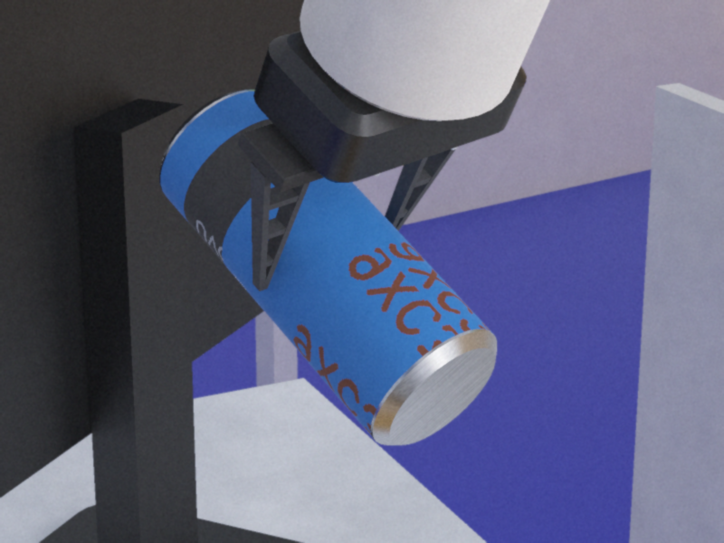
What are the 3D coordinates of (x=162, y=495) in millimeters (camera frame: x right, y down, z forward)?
(-99, 111, 914)

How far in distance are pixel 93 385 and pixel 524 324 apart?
2.64m

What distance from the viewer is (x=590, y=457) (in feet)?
9.70

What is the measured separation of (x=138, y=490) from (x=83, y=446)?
0.933ft

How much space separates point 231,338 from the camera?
3420mm

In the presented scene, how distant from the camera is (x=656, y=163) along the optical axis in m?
1.35

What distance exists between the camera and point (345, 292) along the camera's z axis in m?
0.61

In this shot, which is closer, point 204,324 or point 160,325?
point 160,325

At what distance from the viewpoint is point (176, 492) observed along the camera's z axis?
0.93 meters

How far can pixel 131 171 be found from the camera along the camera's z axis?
2.760 ft

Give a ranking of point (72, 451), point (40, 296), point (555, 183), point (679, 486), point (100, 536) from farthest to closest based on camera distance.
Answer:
1. point (555, 183)
2. point (679, 486)
3. point (72, 451)
4. point (100, 536)
5. point (40, 296)

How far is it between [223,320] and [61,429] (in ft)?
0.52

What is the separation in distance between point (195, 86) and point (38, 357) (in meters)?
0.17

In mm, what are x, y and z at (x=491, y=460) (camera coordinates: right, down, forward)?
(208, 302, 2946)

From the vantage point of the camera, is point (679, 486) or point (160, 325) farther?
point (679, 486)

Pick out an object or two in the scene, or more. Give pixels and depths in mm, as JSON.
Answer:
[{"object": "can", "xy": [336, 283], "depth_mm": 608}]

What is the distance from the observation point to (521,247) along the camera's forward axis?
12.785ft

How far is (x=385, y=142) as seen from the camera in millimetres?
559
